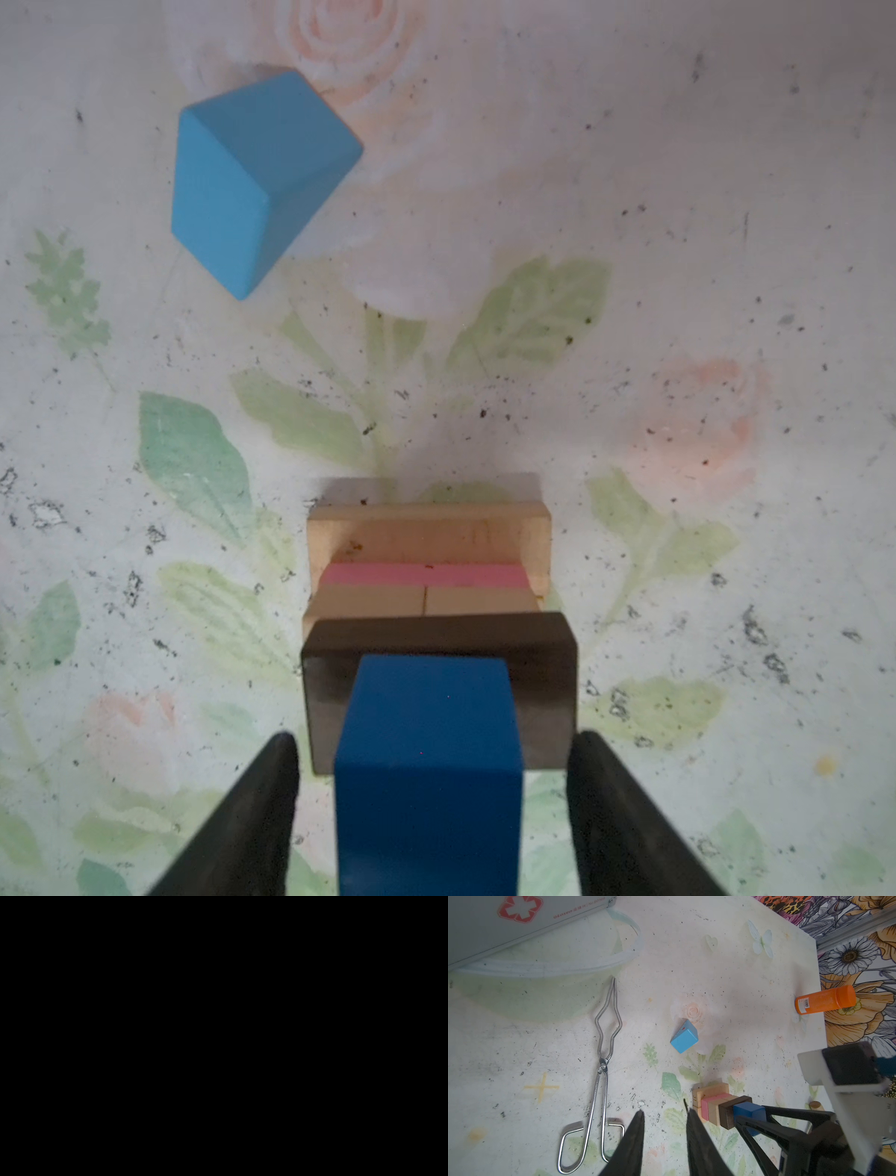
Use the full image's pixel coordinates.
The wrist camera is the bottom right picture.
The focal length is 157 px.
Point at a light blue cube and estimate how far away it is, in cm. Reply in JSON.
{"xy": [684, 1039], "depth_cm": 26.0}
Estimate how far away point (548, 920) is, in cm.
18.8
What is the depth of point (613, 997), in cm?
23.2
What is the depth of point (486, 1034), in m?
0.17
